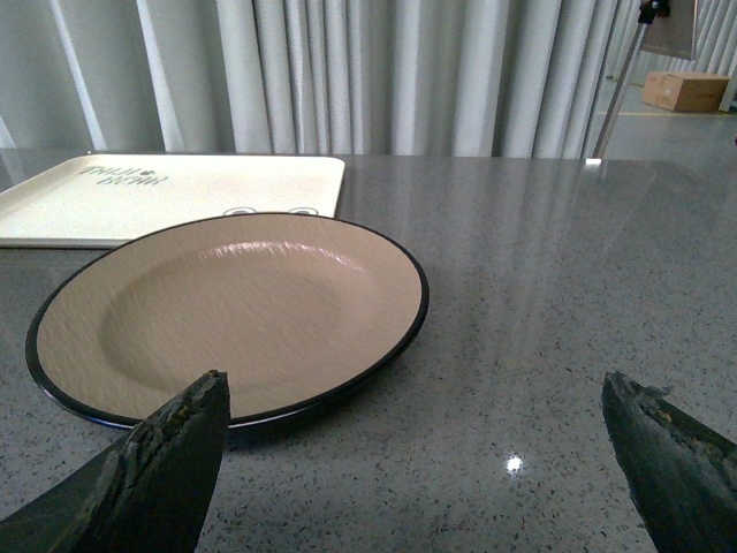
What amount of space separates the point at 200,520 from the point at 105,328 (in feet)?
0.672

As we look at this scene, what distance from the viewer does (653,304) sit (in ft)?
1.155

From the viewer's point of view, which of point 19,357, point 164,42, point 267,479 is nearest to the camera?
point 267,479

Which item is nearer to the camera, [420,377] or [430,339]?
[420,377]

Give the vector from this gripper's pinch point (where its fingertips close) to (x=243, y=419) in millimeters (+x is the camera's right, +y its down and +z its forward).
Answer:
(-59, 34, 86)

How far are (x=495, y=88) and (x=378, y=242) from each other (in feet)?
1.480

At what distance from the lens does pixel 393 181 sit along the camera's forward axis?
606mm

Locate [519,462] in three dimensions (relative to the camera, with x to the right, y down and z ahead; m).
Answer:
(0.075, 0.089, 0.226)

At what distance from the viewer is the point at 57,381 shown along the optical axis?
0.205 meters

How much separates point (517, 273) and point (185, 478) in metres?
0.354

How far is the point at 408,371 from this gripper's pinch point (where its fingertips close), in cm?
18.5

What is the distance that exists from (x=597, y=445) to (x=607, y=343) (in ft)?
0.316

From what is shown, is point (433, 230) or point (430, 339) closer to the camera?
point (430, 339)

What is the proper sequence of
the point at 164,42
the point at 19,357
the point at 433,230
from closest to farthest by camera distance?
the point at 19,357 → the point at 433,230 → the point at 164,42

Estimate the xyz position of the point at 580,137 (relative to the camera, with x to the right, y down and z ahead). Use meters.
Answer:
(0.323, -0.220, 0.694)

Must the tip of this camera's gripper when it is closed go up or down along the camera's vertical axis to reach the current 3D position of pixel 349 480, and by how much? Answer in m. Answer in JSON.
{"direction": "down", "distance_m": 0.071}

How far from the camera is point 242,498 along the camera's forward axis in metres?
0.207

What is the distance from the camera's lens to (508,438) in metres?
0.238

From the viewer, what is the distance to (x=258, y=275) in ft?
1.094

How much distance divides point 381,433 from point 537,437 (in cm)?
8.2

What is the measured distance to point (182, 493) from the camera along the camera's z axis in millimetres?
81

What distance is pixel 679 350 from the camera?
0.994 ft

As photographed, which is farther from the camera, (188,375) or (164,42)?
(164,42)

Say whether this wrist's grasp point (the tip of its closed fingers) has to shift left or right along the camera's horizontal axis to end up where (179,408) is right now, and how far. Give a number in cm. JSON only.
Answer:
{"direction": "left", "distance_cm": 4.3}

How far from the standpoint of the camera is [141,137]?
73.6 centimetres

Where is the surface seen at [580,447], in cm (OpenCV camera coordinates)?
(10.9, 8.5, 23.4)

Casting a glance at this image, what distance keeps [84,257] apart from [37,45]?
49.3 cm
